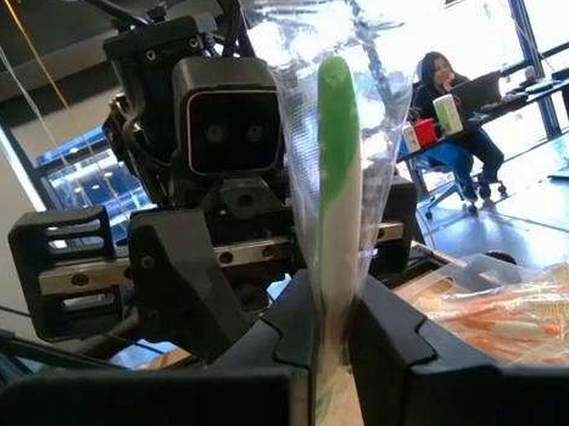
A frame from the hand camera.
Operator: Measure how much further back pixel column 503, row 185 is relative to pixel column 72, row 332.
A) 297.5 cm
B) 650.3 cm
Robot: A) 297.5 cm
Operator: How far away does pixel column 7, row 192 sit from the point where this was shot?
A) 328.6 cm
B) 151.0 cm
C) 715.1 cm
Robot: A) 328.6 cm
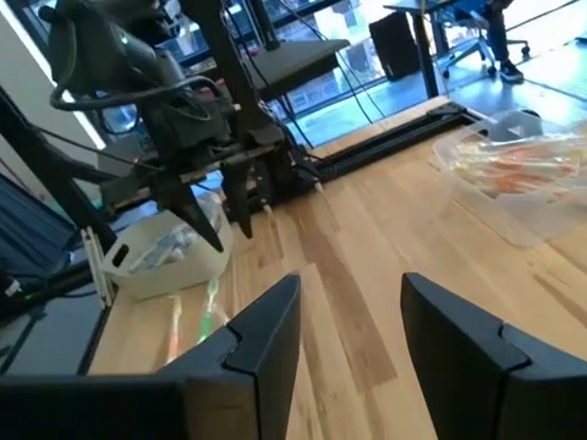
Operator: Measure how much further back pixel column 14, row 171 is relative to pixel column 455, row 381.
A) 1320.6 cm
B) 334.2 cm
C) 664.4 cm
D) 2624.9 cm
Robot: B) 334.2 cm
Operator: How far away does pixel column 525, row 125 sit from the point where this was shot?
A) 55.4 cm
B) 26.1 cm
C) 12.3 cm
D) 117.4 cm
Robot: A) 55.4 cm
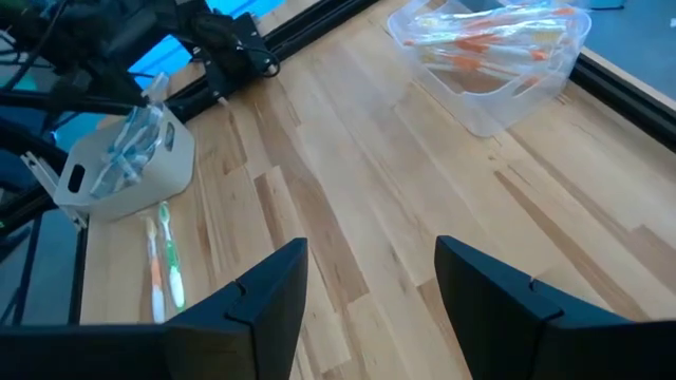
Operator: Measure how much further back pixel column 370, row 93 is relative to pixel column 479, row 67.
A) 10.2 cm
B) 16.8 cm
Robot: A) 10.2 cm
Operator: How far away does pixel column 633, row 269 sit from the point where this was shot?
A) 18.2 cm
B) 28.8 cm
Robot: B) 28.8 cm
